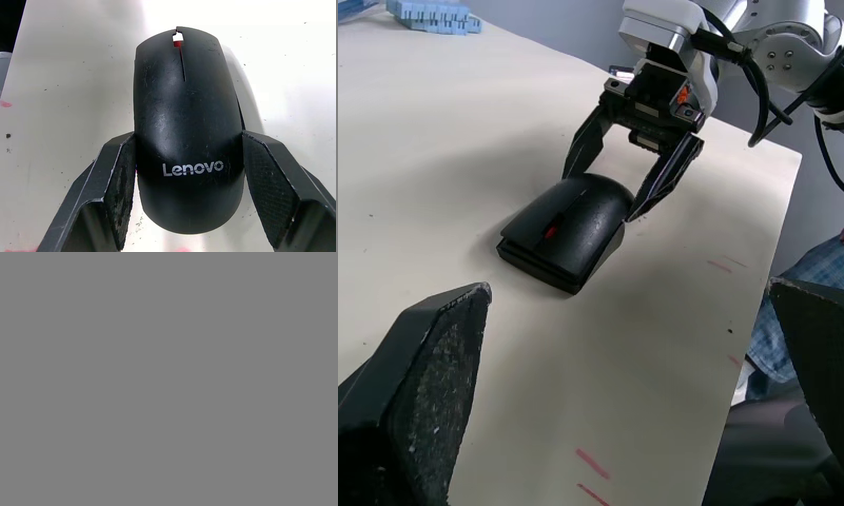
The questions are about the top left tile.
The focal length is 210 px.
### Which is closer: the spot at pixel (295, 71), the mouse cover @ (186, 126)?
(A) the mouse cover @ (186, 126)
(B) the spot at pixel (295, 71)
(A) the mouse cover @ (186, 126)

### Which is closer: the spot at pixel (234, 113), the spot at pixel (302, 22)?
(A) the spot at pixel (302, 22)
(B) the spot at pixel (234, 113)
(B) the spot at pixel (234, 113)

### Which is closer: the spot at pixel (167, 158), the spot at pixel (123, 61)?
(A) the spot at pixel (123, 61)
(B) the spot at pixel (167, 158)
(B) the spot at pixel (167, 158)

